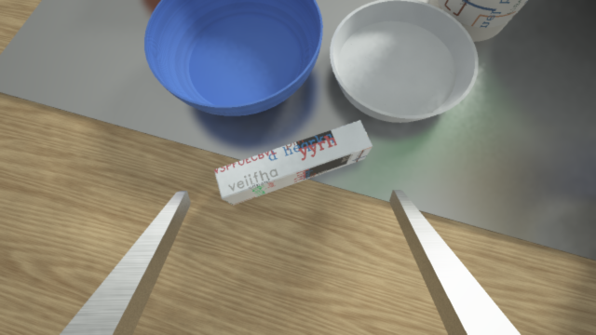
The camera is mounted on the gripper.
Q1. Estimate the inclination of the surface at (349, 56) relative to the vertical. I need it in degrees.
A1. 90°.

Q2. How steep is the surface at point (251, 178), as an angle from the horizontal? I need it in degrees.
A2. 0°.

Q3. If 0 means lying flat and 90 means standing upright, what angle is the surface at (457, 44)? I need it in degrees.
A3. 70°.

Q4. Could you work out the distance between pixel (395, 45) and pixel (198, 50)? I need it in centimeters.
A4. 17.0 centimeters.

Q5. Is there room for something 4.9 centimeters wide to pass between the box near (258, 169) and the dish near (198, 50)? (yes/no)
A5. No.

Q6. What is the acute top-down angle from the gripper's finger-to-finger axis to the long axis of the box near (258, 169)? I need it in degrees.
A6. 19°.

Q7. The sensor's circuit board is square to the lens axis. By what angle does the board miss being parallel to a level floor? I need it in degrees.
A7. 17°.

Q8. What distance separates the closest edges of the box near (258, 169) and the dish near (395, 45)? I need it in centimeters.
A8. 1.5 centimeters.

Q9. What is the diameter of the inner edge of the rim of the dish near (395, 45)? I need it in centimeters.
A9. 10.7 centimeters.

